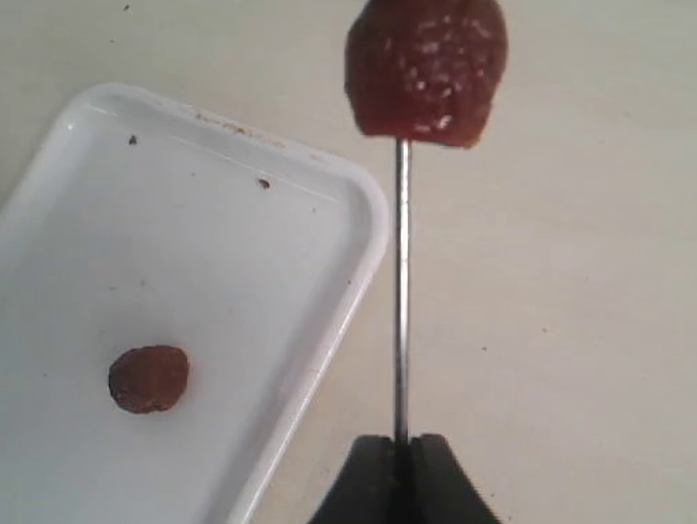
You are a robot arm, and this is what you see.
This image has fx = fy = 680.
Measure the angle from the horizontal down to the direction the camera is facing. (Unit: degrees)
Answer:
58
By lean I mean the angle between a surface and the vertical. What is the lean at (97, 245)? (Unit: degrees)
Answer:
89
